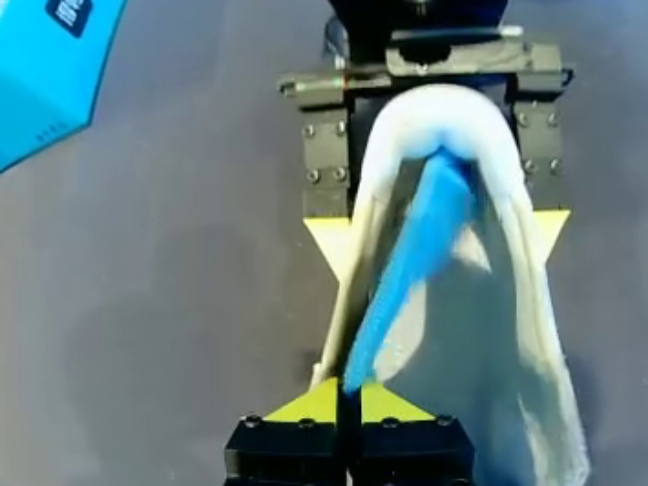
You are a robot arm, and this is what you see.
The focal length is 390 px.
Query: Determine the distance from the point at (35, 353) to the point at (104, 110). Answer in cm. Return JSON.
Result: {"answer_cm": 23.5}
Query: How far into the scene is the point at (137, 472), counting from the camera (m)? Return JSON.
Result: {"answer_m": 0.227}
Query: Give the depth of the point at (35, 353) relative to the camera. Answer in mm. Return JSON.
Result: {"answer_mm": 275}
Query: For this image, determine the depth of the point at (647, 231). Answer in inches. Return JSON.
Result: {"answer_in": 6.8}
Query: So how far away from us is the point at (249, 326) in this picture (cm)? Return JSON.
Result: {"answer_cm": 22.6}
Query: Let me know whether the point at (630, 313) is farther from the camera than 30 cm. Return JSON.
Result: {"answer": false}
